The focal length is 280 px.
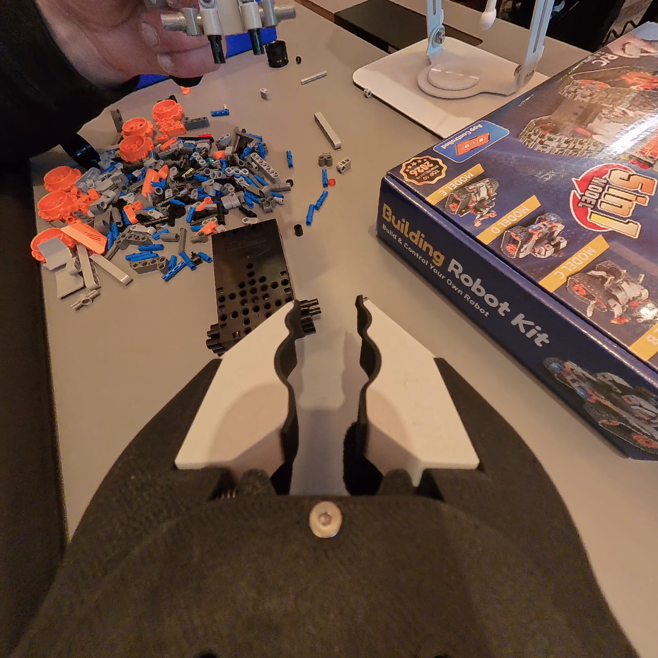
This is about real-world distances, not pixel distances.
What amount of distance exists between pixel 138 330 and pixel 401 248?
0.740 ft

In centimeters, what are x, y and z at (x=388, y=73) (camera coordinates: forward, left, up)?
(36.3, -7.9, 33.6)

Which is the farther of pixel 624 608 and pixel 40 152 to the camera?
pixel 40 152

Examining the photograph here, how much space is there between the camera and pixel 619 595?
134 mm

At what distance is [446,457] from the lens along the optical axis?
0.064 metres

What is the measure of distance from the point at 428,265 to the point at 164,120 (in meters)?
0.394

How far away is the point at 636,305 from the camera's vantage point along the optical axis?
0.447 feet

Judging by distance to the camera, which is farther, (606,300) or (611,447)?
(611,447)

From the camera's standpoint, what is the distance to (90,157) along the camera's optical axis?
12.89 inches

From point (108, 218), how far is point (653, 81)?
48.6cm

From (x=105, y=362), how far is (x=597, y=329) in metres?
0.319

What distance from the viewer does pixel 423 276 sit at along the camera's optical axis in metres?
0.226

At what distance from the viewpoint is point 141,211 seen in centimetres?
28.4

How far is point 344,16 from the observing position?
46.6 centimetres

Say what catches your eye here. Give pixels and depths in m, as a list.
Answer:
- black block (249, 281): 0.210 m
- blue kit box (534, 231): 0.161 m
- assembly (220, 19): 0.122 m

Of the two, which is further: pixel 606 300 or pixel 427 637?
pixel 606 300

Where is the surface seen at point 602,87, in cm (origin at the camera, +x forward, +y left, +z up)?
(21.4, -21.3, 18.7)

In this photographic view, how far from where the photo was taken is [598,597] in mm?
45
